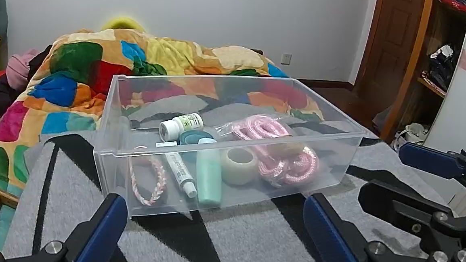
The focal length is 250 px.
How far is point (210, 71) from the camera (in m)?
0.843
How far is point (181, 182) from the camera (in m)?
0.188
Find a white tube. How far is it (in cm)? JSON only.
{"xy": [181, 172], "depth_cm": 18.2}
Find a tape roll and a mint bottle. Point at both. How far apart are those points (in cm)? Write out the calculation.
Tape roll: at (239, 164), depth ≈ 19.6 cm
Mint bottle: at (209, 174), depth ≈ 19.2 cm
Offset across the image ≈ 2.5 cm
Depth offset = 19.6 − 19.2 = 0.4 cm
Straight-line distance = √(offset across the image² + depth offset²) = √(2.5² + 0.4²) = 2.5 cm
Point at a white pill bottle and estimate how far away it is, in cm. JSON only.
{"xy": [181, 124], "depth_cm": 28.9}
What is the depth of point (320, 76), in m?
2.239
